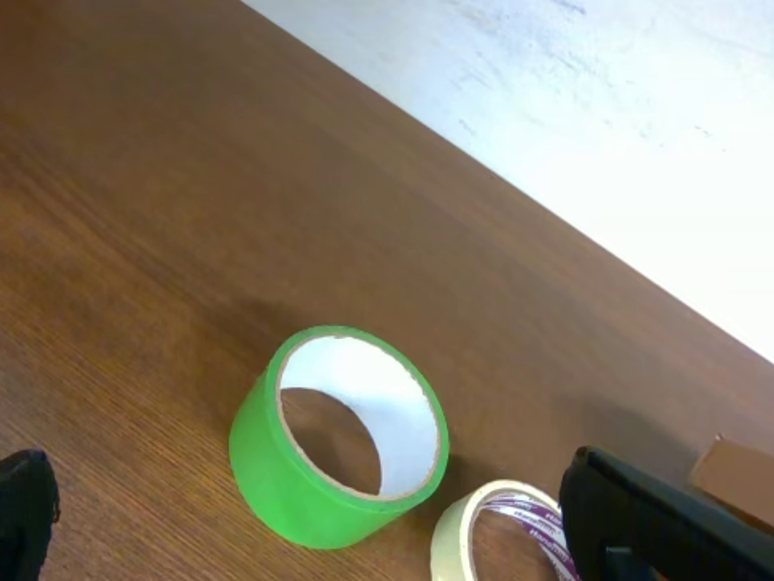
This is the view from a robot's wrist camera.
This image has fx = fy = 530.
**Question:** narrower than 7.3 cm, the green-edged tape roll? Yes or no?
**Answer:** No

**Question:** distance from camera to the green-edged tape roll? Report lengths in cm.
**Answer:** 26.2

